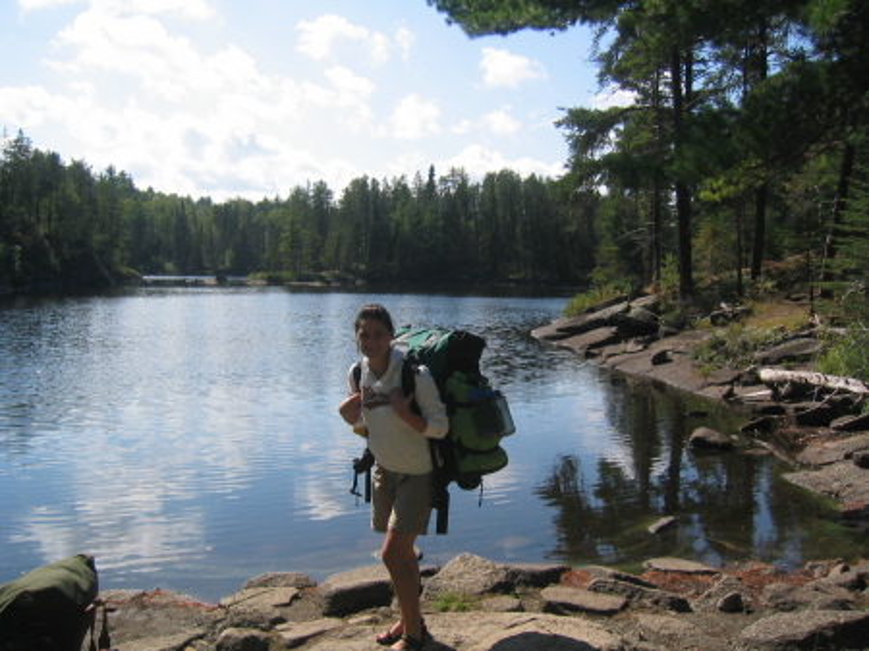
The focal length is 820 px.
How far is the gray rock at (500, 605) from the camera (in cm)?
585.4
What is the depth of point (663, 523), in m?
9.246
